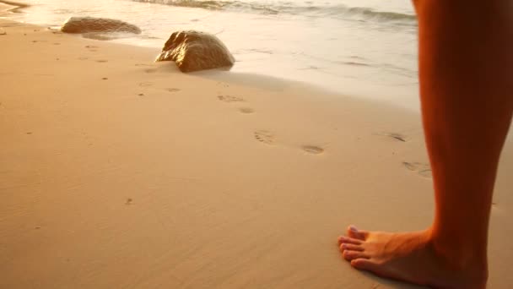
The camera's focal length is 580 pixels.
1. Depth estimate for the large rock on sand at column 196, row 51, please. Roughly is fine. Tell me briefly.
Estimated at 3.4 m.
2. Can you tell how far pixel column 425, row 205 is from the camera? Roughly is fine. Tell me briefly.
Looks like 2.1 m.
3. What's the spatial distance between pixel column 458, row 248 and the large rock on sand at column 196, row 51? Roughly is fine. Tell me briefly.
I'd say 2.1 m.
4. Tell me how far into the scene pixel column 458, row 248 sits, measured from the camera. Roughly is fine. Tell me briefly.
The camera is 1.7 m from pixel column 458, row 248.
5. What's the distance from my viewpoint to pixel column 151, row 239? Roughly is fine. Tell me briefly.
It's 1.8 m away.
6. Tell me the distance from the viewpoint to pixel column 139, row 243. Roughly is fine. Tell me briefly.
That's 1.8 m.
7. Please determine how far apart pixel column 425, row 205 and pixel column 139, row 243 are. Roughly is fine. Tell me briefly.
I'd say 1.0 m.
